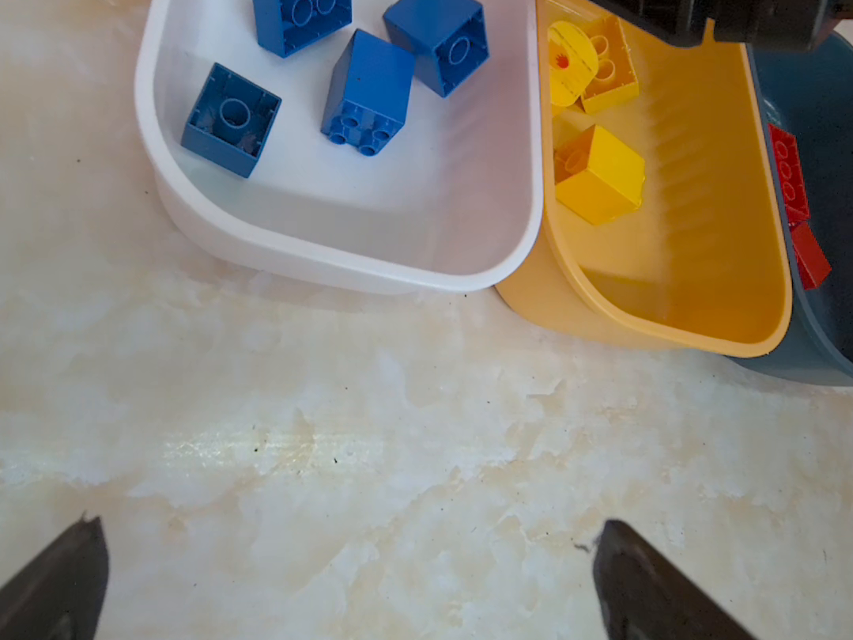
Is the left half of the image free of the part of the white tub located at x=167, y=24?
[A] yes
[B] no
[B]
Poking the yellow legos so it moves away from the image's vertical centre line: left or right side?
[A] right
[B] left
[B]
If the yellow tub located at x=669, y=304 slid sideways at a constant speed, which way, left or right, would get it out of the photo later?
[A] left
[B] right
[A]
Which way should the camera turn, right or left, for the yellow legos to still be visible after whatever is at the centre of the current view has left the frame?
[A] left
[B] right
[B]
